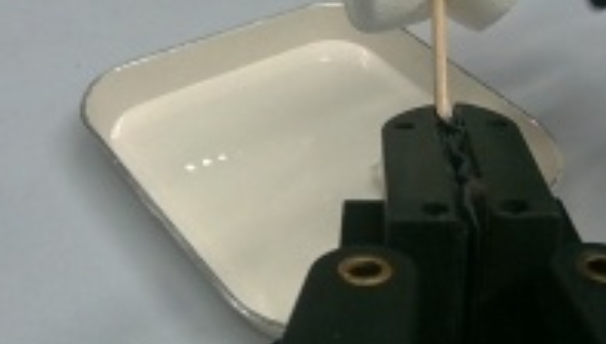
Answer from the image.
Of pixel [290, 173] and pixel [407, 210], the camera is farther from pixel [290, 173].
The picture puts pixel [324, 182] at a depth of 26 centimeters.
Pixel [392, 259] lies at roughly 8 centimeters from the camera.
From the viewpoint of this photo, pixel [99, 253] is 24 centimeters away.
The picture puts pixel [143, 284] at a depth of 23 centimeters.
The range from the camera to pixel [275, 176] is 27 centimeters.
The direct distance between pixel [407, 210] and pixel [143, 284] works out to 17 centimeters.
